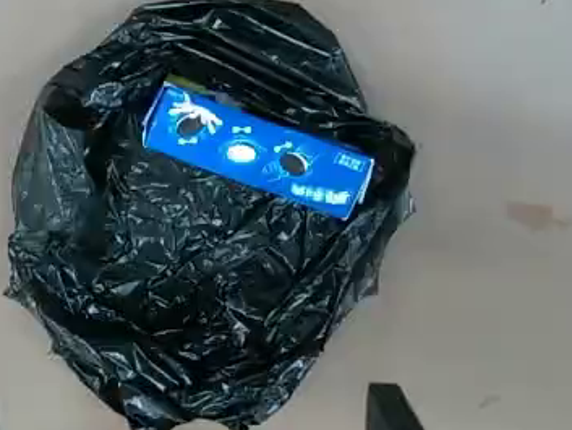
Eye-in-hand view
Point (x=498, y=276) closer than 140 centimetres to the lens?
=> Yes
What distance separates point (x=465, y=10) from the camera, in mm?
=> Approximately 534 millimetres
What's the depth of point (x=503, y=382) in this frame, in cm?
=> Approximately 67.5 centimetres
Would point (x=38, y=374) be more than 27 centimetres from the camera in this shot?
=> Yes
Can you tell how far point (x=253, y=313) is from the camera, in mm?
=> Approximately 587 millimetres
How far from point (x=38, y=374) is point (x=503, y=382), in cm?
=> Approximately 46.7 centimetres
